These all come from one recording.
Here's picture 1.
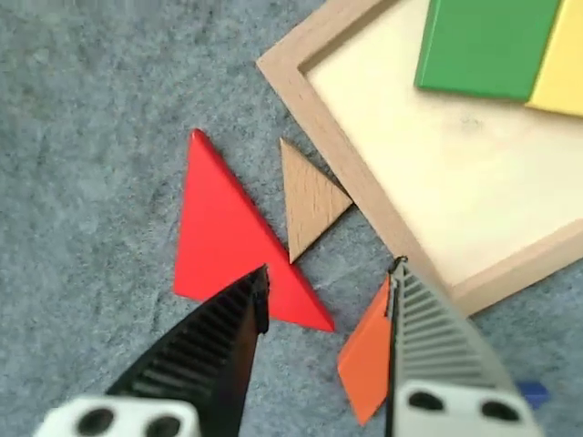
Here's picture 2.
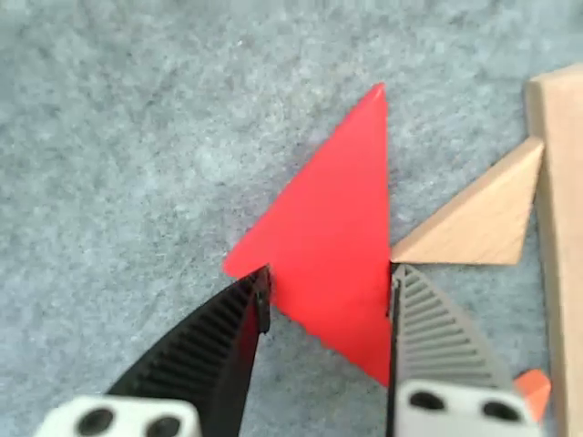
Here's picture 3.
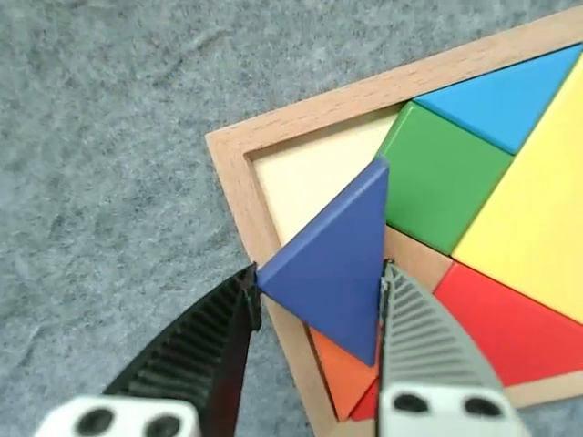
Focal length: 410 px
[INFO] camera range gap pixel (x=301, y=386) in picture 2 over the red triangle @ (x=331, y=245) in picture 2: 3.0cm
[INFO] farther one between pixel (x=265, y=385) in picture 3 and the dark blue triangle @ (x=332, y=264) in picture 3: pixel (x=265, y=385) in picture 3
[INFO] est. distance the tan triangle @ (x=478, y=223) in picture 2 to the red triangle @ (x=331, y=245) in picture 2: 4.1cm
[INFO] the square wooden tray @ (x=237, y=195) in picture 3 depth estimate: 13.2cm
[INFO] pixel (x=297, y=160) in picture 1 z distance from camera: 14.5cm
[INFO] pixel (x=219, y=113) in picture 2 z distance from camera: 10.9cm
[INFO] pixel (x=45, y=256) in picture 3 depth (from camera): 15.0cm
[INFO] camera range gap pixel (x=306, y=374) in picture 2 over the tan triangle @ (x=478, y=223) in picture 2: 3.0cm
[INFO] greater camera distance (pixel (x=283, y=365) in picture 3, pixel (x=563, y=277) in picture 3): pixel (x=283, y=365) in picture 3
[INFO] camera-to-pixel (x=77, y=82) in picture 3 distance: 13.6cm
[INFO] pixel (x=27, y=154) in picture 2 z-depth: 11.6cm
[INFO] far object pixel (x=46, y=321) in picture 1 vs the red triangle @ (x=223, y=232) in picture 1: pixel (x=46, y=321) in picture 1
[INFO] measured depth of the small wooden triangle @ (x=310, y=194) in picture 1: 14.9cm
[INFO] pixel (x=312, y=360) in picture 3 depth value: 14.2cm
